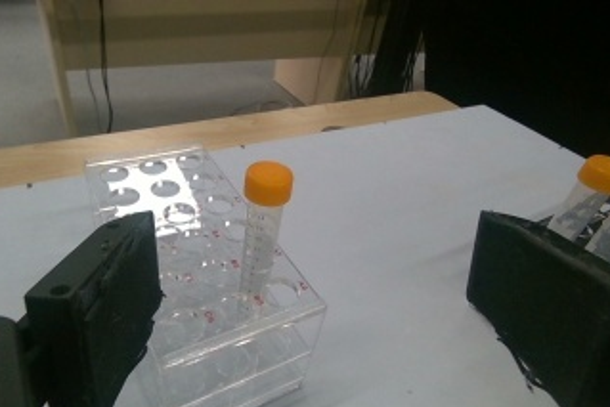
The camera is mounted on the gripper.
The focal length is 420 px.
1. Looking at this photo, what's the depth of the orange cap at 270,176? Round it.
About 18 centimetres
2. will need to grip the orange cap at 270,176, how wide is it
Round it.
About 2 centimetres
